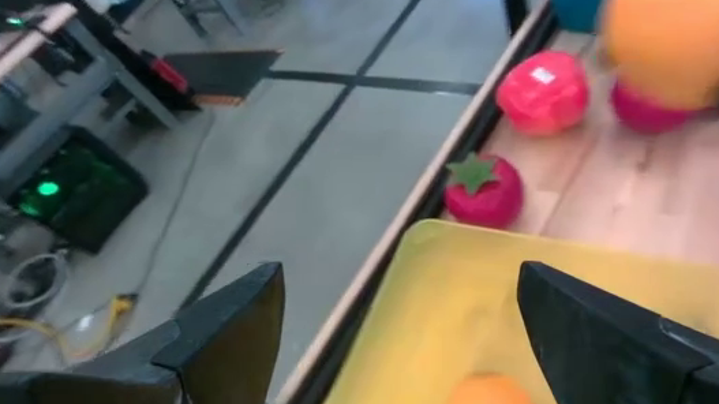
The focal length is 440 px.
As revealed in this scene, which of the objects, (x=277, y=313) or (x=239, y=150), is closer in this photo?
(x=277, y=313)

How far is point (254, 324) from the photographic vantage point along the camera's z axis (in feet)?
0.276

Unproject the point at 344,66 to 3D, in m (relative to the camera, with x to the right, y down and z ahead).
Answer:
(-0.078, -0.708, 2.318)

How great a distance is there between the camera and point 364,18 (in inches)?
99.67

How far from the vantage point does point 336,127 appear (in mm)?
2028

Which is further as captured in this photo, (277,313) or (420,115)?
(420,115)

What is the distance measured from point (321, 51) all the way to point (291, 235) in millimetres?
1250

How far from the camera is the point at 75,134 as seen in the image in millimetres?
2171

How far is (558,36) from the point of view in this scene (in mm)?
514

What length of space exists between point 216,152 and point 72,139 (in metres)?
0.680

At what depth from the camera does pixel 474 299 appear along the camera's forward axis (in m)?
0.367

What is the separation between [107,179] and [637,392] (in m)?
2.628

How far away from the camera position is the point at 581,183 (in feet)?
1.274

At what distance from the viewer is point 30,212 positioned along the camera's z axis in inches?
82.94

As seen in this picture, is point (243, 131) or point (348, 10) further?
point (348, 10)

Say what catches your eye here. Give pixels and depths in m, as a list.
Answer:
- bin [465, 306]: 0.366 m

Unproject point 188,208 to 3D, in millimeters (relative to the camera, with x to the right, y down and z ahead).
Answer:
(-838, 31, 2170)

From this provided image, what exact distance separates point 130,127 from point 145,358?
338.3 cm
